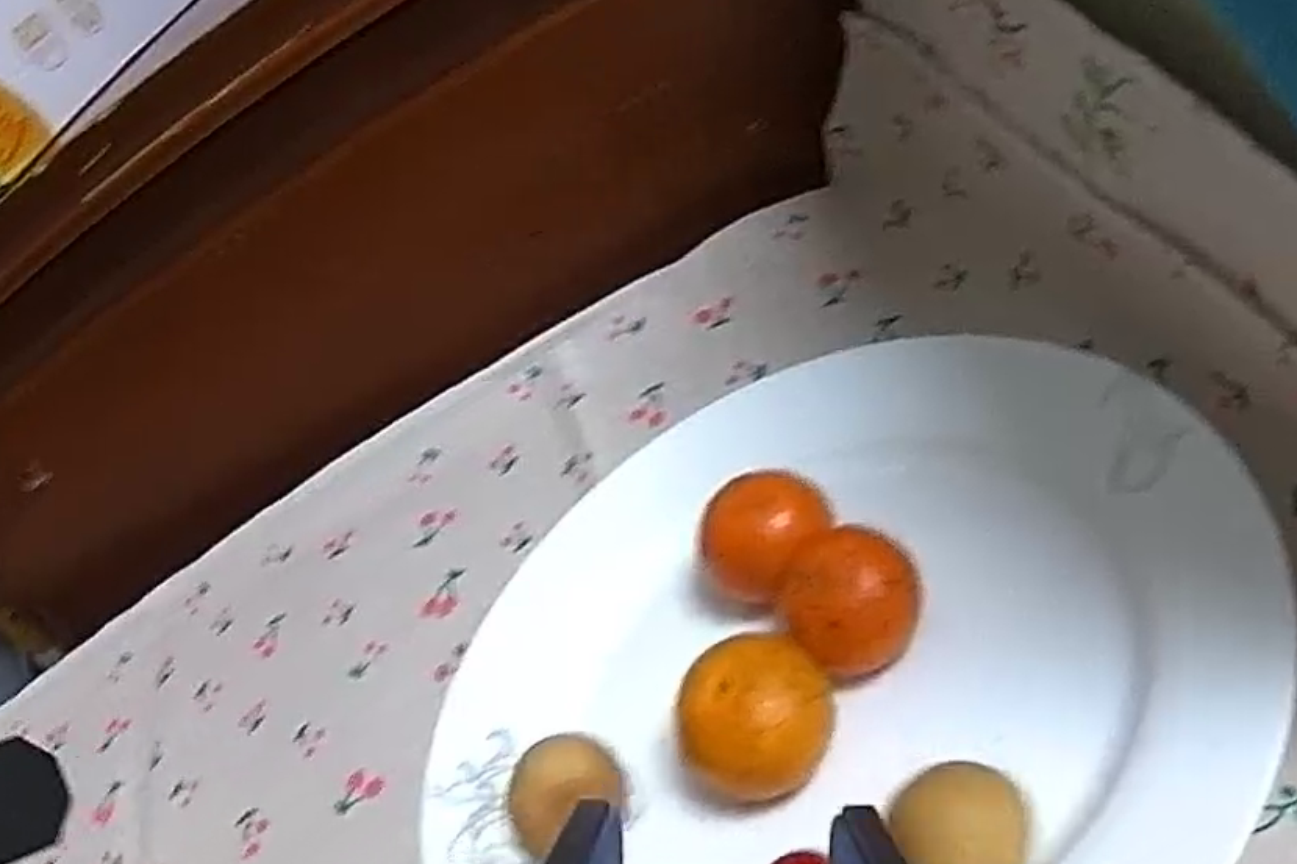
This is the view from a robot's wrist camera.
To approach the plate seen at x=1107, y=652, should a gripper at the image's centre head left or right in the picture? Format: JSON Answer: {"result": "right"}
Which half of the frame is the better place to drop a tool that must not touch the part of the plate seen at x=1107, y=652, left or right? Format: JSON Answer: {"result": "left"}
